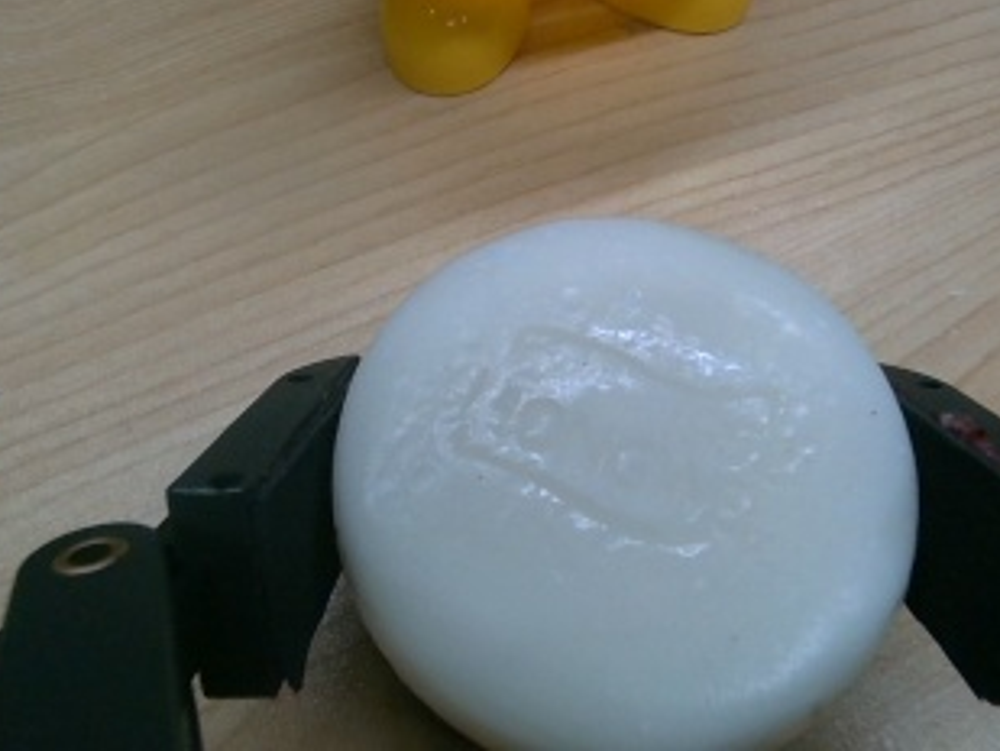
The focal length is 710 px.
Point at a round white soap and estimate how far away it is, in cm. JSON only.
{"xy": [626, 467], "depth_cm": 7.0}
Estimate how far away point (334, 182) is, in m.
0.140
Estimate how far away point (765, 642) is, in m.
0.065
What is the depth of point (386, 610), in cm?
6.9
